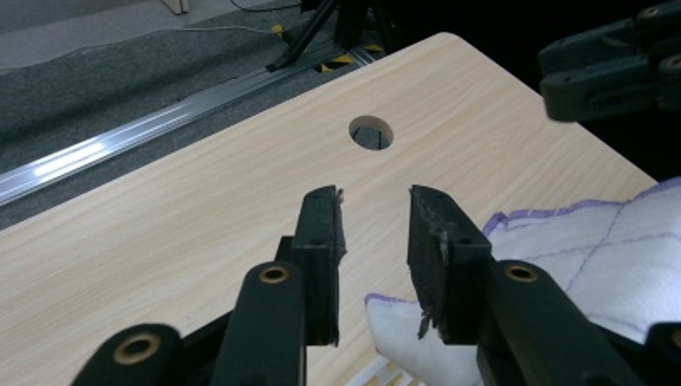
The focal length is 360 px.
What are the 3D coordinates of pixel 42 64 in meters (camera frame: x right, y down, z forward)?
(-0.951, -0.411, 1.156)

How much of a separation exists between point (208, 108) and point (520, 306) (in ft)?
4.053

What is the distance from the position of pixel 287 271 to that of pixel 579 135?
1.626 ft

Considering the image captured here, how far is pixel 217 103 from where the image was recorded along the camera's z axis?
3.904ft

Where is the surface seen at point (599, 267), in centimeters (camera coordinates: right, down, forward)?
(8.7, 2.5, 12.1)

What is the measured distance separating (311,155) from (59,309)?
228 millimetres

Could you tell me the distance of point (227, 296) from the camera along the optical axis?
0.271m

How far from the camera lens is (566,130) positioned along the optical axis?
449 millimetres

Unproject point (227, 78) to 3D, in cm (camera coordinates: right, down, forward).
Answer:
(-39.8, -40.5, 127.3)

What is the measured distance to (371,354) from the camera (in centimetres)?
26.7

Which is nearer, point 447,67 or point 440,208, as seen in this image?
point 440,208

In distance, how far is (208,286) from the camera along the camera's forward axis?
273 millimetres

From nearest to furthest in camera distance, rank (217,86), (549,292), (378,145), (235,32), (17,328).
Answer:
(549,292)
(17,328)
(378,145)
(217,86)
(235,32)

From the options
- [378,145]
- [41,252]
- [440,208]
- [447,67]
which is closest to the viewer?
[440,208]

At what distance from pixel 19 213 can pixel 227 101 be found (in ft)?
2.058

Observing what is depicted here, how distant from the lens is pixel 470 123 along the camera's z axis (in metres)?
0.425

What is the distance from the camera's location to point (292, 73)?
133.0 cm

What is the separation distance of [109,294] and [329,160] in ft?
0.690

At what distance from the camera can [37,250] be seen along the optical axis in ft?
0.868

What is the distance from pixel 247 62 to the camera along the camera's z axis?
1.331 meters

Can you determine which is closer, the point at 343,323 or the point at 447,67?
the point at 343,323

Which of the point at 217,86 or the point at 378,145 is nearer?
the point at 378,145

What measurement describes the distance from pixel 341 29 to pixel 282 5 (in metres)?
0.356
